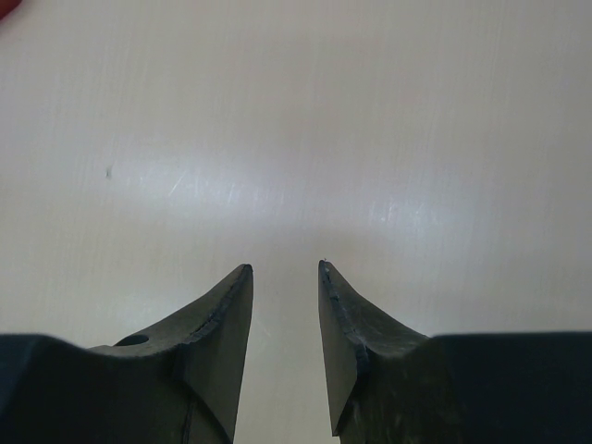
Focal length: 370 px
Question: Which one is less deep in the scene, the spot at (510, 112) or the spot at (131, 135)?
(A) the spot at (131, 135)
(B) the spot at (510, 112)
Answer: B

Question: Which one is less deep in the scene, the spot at (561, 313) or the spot at (351, 307)?
(A) the spot at (351, 307)
(B) the spot at (561, 313)
Answer: A

Question: Tell me how far into the scene the spot at (412, 117) sits, measured from the camera.
(A) 18.9 centimeters
(B) 27.7 centimeters
Answer: B

